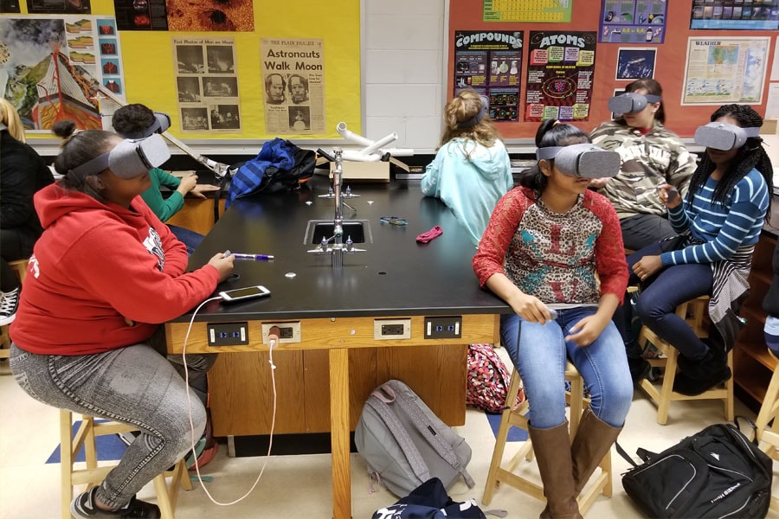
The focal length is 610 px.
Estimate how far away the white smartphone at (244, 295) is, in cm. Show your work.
Edge pixels: (219, 298), (269, 290)
True size across the view ≈ 14.1 cm
Apparent size = √((269 - 219)² + (298 - 290)²) = 51 px
Depth = focal length · true size / apparent size = 610 · 14.1 / 51 = 168.6 cm
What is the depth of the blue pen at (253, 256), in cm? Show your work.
Edge pixels: (234, 256), (274, 258)
True size across the view ≈ 13.4 cm
Apparent size = √((274 - 234)² + (258 - 256)²) = 40 px
Depth = focal length · true size / apparent size = 610 · 13.4 / 40 = 204.3 cm
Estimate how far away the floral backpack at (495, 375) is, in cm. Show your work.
Edge pixels: (490, 344), (490, 413)
True size across the view ≈ 29.6 cm
Apparent size = 413 - 344 = 69 px
Depth = focal length · true size / apparent size = 610 · 29.6 / 69 = 261.7 cm
